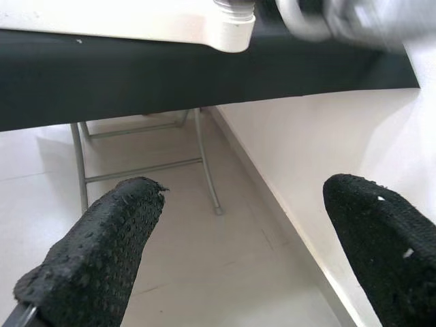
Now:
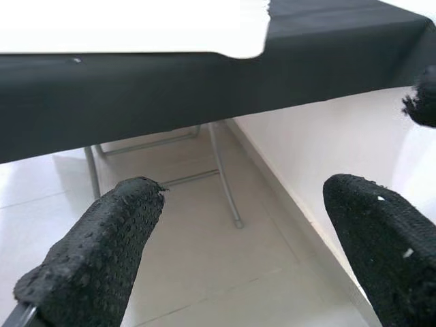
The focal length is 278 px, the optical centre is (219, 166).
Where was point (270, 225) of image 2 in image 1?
[248, 213]
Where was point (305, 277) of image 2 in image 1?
[277, 262]
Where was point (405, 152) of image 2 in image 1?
[371, 146]
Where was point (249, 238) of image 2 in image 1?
[227, 225]
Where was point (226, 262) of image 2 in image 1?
[204, 246]
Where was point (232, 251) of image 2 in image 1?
[210, 235]
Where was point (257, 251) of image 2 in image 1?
[234, 237]
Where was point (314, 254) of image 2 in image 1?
[287, 242]
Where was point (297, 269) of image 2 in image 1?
[270, 255]
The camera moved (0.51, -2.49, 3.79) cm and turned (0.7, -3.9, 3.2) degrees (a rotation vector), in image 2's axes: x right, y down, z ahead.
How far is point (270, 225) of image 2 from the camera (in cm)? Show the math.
Same point in image 1: (248, 213)
Lens distortion: small
Corrected for the turn = (248, 213) rotated by (-0.7, 3.9, -3.2) degrees = (270, 215)
Disparity in y = 215 - 225 = -10 px
Pixels from centre = 215 - 166 = 49 px
Depth = (focal length × move down - pixels from centre × move ahead) / disparity = (278 × (-2.49) - 49 × 3.79) / (-10) = (-692.22 - 185.71) / (-10) = -877.93 / (-10) = 87.8 cm
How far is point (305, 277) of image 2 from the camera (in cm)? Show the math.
Same point in image 1: (277, 262)
Lens distortion: small
Corrected for the turn = (277, 262) rotated by (-0.7, 3.9, -3.2) degrees = (303, 264)
Disparity in y = 264 - 277 = -13 px
Pixels from centre = 264 - 166 = 98 px
Depth = (focal length × move down - pixels from centre × move ahead) / disparity = (278 × (-2.49) - 98 × 3.79) / (-13) = (-692.22 - 371.42) / (-13) = -1063.64 / (-13) = 81.8 cm
